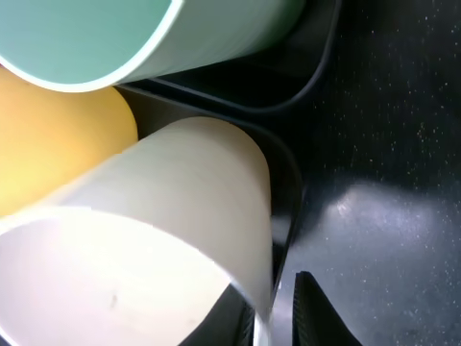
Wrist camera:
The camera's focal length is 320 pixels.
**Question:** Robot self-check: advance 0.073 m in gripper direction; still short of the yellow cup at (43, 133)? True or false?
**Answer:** False

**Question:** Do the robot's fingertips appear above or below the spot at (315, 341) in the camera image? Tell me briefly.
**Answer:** In the camera image, the robot's fingertips are above the spot at (315, 341).

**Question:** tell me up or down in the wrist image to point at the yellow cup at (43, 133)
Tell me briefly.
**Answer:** In the picture, up.

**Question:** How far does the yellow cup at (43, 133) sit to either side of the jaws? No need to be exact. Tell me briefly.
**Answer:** Estimate: 0.09 m left.

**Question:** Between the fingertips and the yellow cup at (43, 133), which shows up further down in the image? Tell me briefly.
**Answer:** In the image, the fingertips appear further down.

